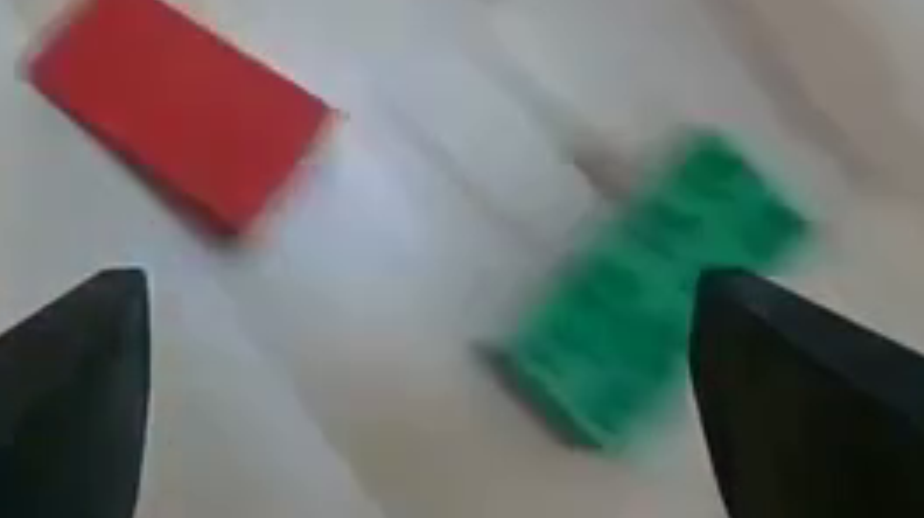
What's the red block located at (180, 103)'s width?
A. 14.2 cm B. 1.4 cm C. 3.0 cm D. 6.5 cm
C.

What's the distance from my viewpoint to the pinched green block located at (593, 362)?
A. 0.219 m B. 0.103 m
A.

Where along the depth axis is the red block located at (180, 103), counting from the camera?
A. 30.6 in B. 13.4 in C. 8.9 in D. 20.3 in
C.

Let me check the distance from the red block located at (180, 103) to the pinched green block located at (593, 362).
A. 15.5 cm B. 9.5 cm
B.

